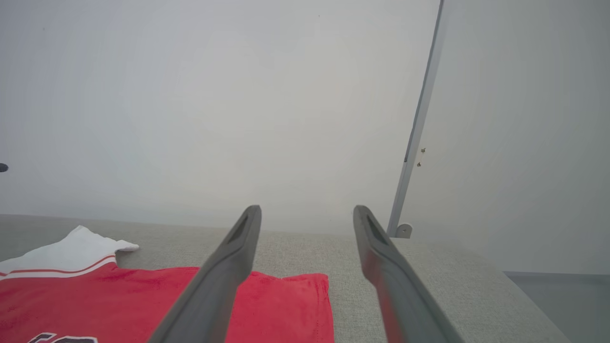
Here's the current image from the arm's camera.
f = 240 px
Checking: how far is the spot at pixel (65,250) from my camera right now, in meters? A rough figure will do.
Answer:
0.34 m
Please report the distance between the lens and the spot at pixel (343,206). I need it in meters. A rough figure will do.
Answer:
0.58 m
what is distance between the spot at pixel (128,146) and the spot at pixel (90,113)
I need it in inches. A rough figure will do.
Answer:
4 in
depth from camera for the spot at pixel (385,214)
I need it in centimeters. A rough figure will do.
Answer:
59 cm
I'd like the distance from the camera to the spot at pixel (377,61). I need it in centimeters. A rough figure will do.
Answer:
46 cm
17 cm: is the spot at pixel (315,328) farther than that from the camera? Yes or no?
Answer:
Yes
